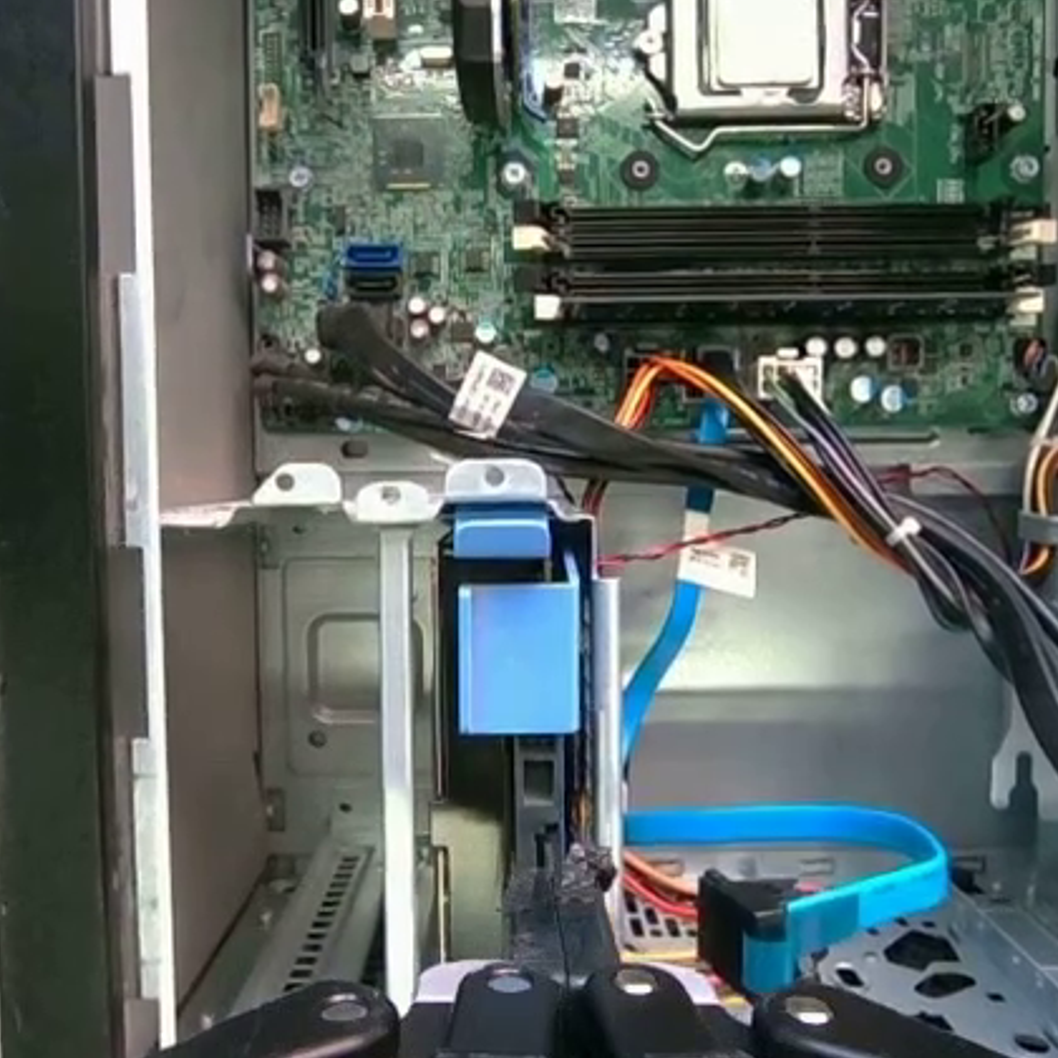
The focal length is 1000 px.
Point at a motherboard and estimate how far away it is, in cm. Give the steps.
Location: (570, 137)
Edge pixels: (255, 167), (1041, 167)
Size in pixels = 1041 - 255 = 786 px
True size: about 24.1 cm
Distance from the camera = focal length * true size / size in pixels = 1000 * 24.1 / 786 = 30.7 cm
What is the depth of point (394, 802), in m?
0.177
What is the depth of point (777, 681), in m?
0.331
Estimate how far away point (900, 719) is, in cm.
33.1
